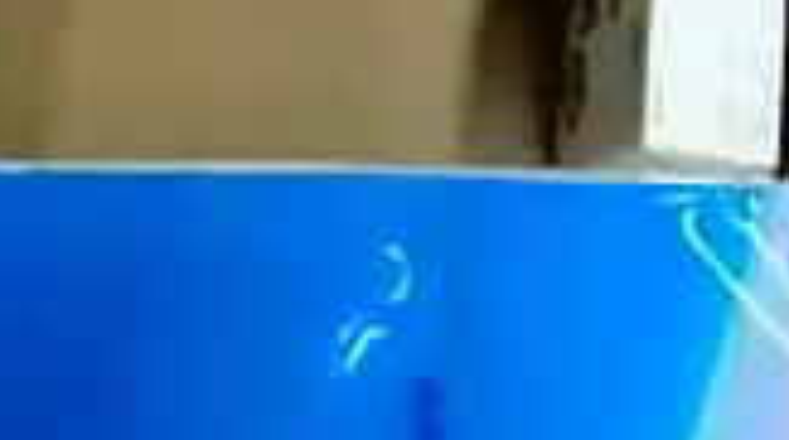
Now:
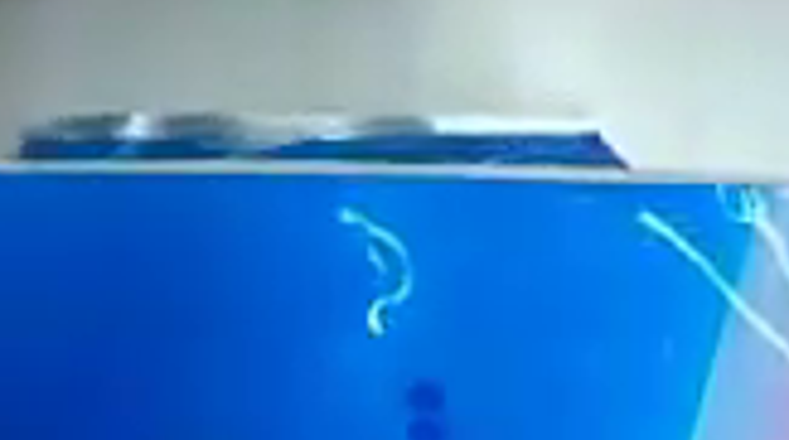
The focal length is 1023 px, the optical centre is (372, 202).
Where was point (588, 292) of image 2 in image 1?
moved
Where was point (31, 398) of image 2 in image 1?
moved
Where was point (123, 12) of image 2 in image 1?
out of view
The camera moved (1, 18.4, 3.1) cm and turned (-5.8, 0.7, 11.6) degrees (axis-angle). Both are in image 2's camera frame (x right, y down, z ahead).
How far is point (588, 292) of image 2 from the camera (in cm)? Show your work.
Match in image 1: it moved, so can't triangulate
Estimated depth ≈ 6.8 cm
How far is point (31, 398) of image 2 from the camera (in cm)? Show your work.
Match in image 1: it moved, so can't triangulate
Estimated depth ≈ 6.9 cm
